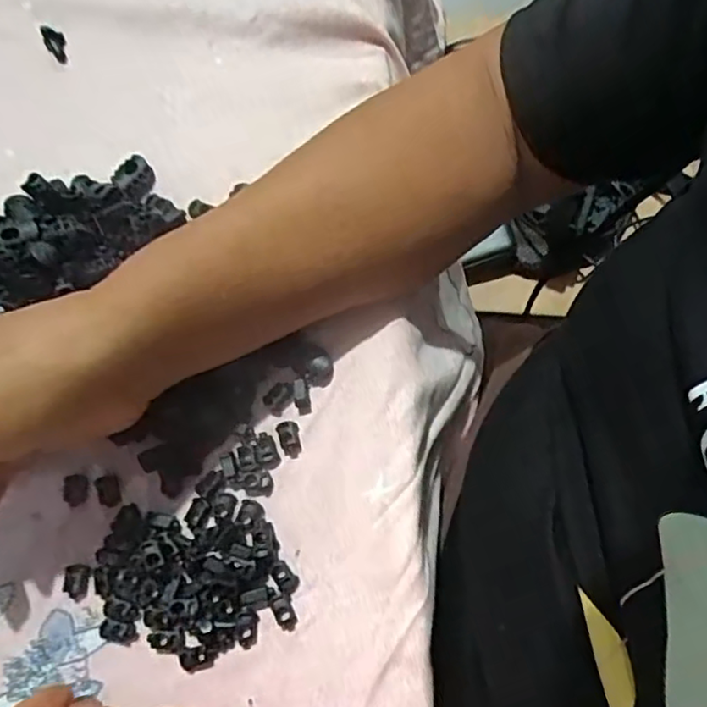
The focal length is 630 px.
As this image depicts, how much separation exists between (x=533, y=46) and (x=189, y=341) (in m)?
0.203

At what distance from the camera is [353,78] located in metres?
0.396

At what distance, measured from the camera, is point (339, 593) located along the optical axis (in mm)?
304

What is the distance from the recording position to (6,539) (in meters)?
0.340

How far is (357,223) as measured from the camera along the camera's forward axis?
1.006 feet

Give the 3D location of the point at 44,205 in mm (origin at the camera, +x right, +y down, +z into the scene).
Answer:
(-155, -73, 370)

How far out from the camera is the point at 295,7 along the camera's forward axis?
406mm

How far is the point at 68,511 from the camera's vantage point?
1.108 feet

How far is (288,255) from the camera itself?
0.297 m

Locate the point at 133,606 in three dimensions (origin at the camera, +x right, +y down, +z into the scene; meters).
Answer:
(-0.103, 0.123, 0.314)

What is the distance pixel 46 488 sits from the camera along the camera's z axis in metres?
0.342

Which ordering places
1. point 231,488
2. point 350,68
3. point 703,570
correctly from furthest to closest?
1. point 350,68
2. point 231,488
3. point 703,570

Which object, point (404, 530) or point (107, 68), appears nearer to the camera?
point (404, 530)

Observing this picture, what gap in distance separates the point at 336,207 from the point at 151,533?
0.585ft

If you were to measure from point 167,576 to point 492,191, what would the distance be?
0.247 meters

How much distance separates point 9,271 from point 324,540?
7.86 inches

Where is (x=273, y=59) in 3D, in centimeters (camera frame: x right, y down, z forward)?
(-4.3, -17.0, 40.8)

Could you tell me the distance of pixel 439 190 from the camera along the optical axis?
1.033ft

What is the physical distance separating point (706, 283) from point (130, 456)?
0.911ft

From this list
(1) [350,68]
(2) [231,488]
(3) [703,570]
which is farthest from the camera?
(1) [350,68]

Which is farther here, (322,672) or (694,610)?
(322,672)

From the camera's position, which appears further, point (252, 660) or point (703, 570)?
point (252, 660)

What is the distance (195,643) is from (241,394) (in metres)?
0.124
